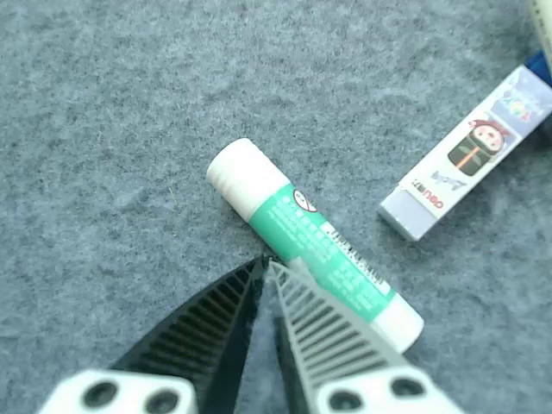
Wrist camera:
In the real scene, the spot at pixel <521, 308> and the glue stick at <289, 220> are separated by 80 millimeters, point to point.
The 3D distance between the spot at pixel <266, 145> and the spot at pixel <161, 272> comes to 60 millimeters.
The scene depth at the glue stick at <289, 220> is 119 millimeters.
From the viewpoint of this photo, the spot at pixel <541, 28> is 118 millimeters away.
